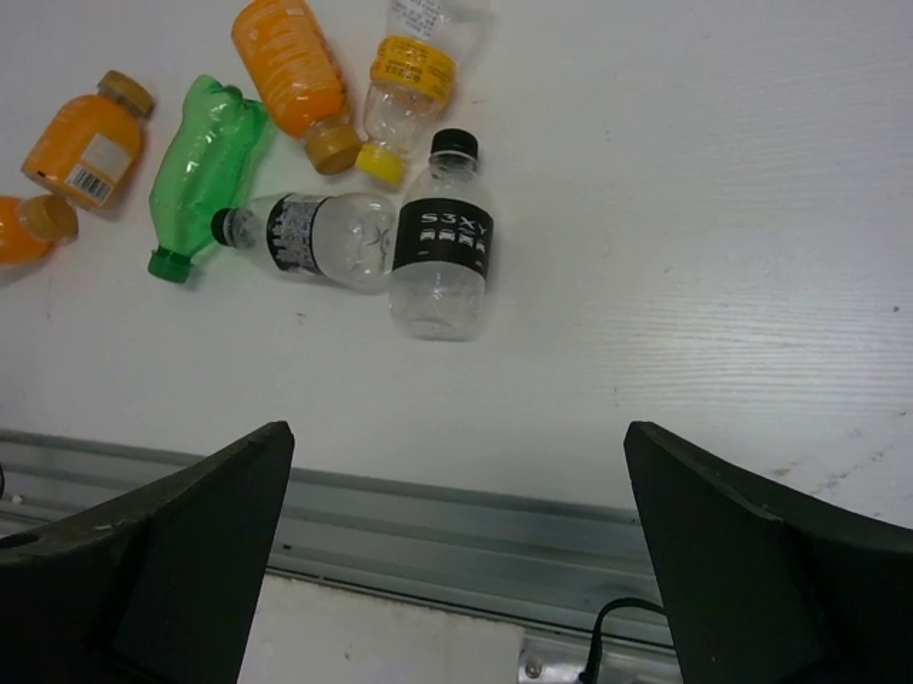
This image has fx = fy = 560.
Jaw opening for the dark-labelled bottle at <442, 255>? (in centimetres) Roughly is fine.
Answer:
6 centimetres.
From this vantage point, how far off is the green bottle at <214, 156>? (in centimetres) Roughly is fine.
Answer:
43 centimetres.
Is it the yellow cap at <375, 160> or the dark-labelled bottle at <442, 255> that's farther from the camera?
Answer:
The yellow cap.
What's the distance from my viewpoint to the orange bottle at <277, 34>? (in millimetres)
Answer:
388 millimetres.
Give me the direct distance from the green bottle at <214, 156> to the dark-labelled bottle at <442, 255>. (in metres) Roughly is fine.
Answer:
0.23 metres.
